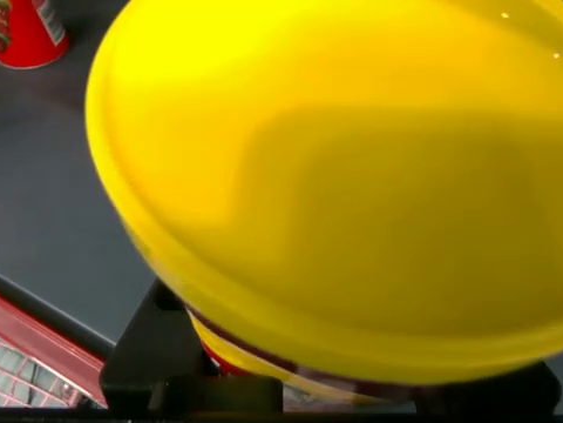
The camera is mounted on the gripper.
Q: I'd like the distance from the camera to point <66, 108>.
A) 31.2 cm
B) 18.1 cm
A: A
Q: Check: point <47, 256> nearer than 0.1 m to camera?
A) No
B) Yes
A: A
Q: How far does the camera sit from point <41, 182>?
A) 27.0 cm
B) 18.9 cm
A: A
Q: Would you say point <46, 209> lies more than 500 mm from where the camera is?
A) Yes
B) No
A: B
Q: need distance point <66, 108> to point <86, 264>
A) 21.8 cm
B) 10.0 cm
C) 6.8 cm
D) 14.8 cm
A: D
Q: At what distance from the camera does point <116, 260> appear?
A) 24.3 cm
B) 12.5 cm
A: A
